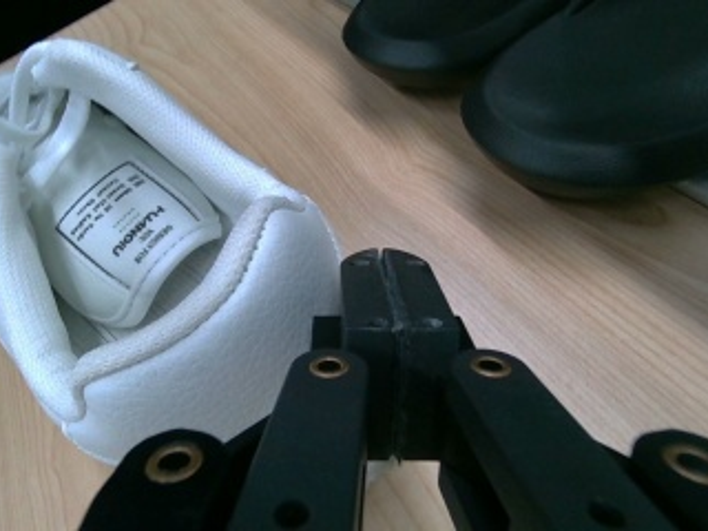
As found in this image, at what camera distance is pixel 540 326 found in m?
0.17

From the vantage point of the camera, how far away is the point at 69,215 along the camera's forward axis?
15.3 centimetres

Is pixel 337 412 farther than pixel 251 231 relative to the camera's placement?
No

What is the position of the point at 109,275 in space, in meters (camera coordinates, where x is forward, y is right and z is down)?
(0.149, -0.077, 0.003)

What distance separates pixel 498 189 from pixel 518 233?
0.079 feet

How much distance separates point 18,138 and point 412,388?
0.16 metres

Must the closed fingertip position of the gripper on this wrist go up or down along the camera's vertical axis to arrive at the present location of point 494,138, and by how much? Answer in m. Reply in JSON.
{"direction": "up", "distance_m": 0.051}

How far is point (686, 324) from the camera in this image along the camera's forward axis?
157mm

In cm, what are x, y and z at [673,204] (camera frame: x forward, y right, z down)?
(18.1, 11.9, -2.3)

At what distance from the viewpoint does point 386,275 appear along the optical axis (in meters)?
0.10

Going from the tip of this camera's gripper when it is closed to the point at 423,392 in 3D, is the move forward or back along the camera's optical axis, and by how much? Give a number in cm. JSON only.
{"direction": "back", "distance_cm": 3.2}

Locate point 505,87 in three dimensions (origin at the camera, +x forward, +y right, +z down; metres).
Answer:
(0.177, 0.055, -0.065)

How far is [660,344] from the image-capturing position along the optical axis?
0.15 meters

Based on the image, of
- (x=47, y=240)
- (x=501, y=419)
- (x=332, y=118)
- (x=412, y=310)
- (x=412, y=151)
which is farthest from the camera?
(x=332, y=118)

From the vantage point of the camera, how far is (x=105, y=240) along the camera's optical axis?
0.15 meters

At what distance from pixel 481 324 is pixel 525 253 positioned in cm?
3.4

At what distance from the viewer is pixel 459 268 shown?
0.609 feet

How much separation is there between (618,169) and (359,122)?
0.13 meters

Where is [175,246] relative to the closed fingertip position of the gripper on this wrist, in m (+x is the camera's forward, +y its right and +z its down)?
(0.038, -0.062, -0.012)

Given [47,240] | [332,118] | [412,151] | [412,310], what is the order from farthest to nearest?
[332,118] > [412,151] > [47,240] > [412,310]

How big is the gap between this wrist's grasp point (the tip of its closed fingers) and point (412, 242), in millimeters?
88

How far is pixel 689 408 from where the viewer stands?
0.472 feet

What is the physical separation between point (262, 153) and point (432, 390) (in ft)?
0.64

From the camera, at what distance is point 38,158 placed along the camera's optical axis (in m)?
0.16

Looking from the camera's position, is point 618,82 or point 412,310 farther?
point 618,82

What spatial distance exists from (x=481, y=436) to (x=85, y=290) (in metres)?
0.14

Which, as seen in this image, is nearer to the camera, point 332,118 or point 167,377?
point 167,377
